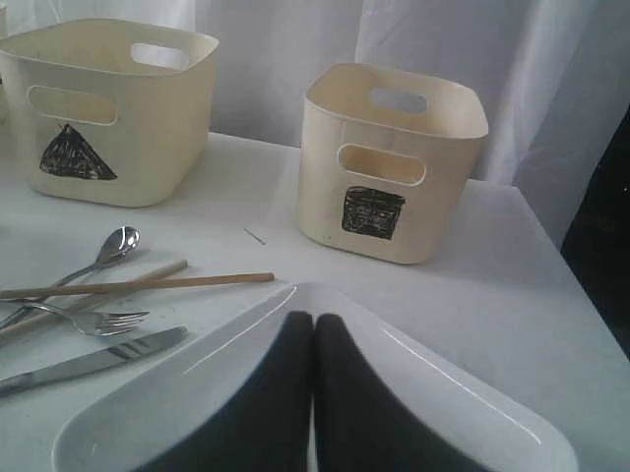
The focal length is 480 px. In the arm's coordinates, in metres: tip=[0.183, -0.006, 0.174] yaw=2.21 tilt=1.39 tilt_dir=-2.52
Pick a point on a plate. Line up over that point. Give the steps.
Plate: at (433, 394)
Going straight down, the gripper lands: below the picture
Offset right in the picture ≈ 0.106 m
Offset up in the picture ≈ 0.141 m
Picture right, in the arm's axes = (cos(yaw), sin(yaw)) = (cos(2.21), sin(2.21)) = (-0.597, 0.803)
Picture up, in the arm's axes = (-sin(yaw), cos(yaw)) = (-0.803, -0.597)
Move = offset right × picture right + offset up × picture up = 0.106 × (-0.597, 0.803) + 0.141 × (-0.803, -0.597) = (-0.177, 0.001) m
Goal = tip + move = (0.183, -0.006) + (-0.177, 0.001) = (0.006, -0.005) m
Distance to move = √((-0.177)² + 0.001²) = 0.177 m
Lined up already (within 0.02 m)? 0.177 ≥ 0.02, so no
